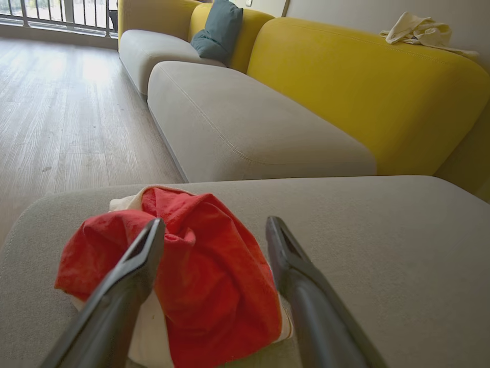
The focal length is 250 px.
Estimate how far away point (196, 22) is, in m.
2.07
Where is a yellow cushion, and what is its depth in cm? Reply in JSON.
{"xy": [402, 93], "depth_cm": 73.2}
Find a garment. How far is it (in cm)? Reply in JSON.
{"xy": [418, 31], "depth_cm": 76.3}
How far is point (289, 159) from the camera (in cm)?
63.7
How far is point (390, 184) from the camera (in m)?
0.57
